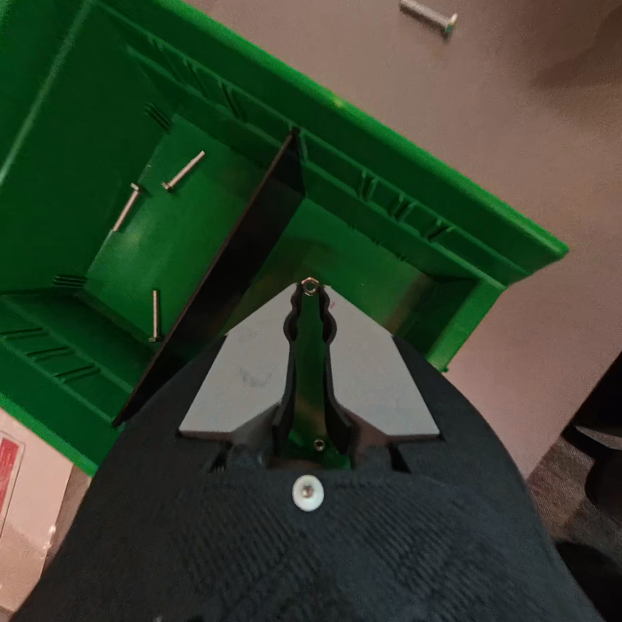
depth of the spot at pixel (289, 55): 21.1 centimetres
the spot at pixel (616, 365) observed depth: 33.5 centimetres
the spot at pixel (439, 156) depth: 20.5 centimetres
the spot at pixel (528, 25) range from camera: 19.3 centimetres
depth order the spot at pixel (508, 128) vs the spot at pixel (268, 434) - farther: the spot at pixel (508, 128)
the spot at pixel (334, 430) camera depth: 7.5 centimetres
